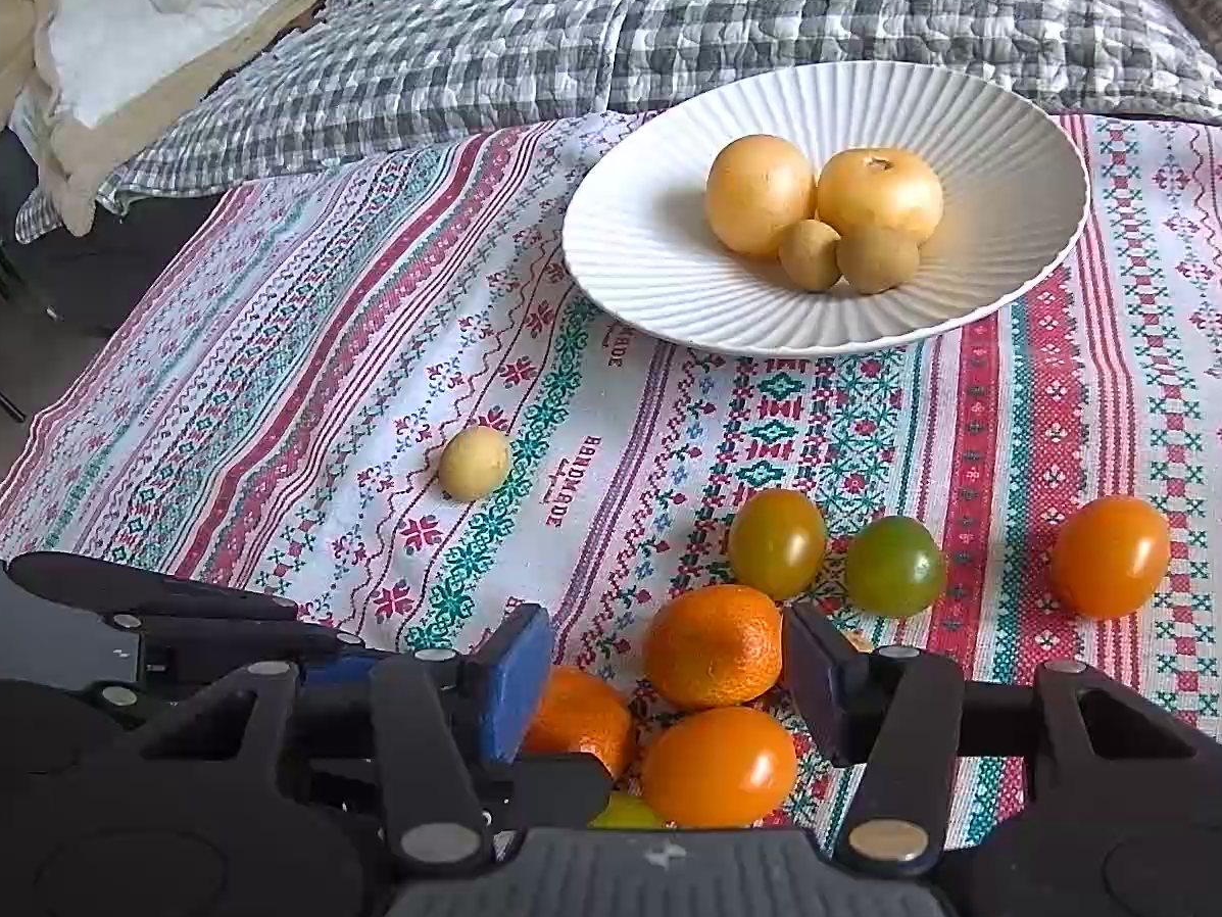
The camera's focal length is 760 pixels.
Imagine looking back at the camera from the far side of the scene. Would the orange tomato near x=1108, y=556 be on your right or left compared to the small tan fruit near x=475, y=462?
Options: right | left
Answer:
left
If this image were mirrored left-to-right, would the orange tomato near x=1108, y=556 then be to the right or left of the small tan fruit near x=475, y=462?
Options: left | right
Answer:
left
